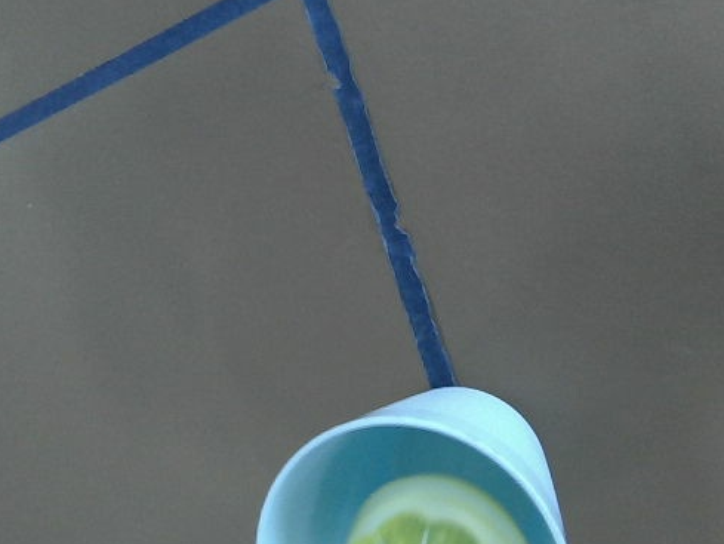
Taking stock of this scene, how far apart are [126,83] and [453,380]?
0.582 ft

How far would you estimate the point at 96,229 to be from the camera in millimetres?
285

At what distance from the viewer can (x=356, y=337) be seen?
25.3cm

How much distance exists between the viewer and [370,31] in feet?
0.824

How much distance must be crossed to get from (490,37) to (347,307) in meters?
0.107

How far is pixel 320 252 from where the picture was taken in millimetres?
256

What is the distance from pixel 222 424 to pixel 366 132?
126 mm

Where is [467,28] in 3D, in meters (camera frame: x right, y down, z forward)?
(0.037, -0.085, 0.242)

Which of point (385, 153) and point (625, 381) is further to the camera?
point (385, 153)

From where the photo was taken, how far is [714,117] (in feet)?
0.721

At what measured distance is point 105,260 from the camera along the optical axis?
0.284 meters

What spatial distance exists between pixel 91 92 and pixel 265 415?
152 millimetres

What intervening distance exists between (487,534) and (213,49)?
20.4 centimetres

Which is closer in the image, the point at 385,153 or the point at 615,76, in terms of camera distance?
the point at 615,76

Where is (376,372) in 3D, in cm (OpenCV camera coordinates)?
(0.5, 3.7, 25.0)

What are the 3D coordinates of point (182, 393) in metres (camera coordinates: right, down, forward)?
(-0.072, 0.049, 0.274)

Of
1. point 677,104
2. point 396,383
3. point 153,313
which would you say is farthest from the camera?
point 153,313

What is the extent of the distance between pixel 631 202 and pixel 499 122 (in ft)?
0.168

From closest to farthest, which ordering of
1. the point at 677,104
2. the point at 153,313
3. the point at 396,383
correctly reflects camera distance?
the point at 677,104, the point at 396,383, the point at 153,313

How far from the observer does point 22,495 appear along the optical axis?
297 mm

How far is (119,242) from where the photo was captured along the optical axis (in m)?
0.282

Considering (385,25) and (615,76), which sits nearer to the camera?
(615,76)

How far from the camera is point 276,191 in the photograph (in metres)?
0.262
